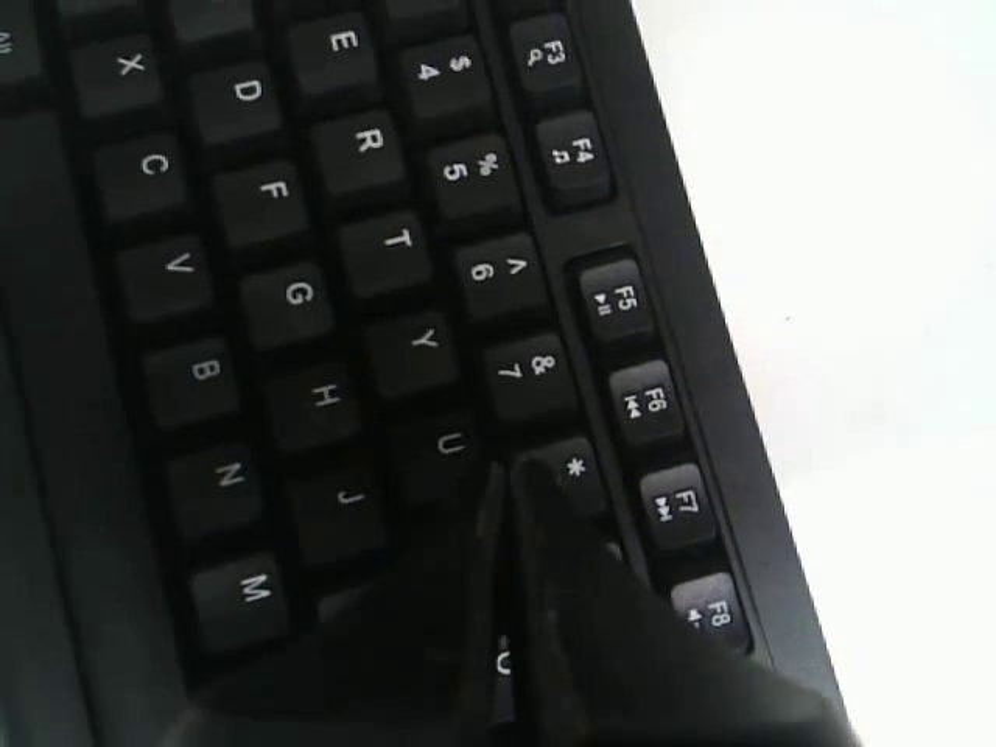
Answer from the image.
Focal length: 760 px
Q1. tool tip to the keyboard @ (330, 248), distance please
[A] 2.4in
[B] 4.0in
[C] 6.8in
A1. [A] 2.4in

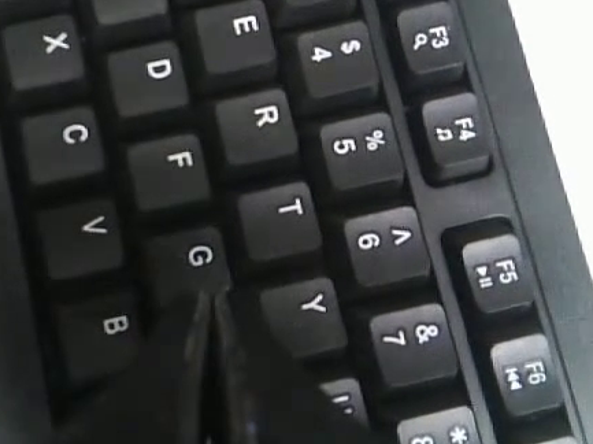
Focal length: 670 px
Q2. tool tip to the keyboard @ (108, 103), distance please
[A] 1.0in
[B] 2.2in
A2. [B] 2.2in

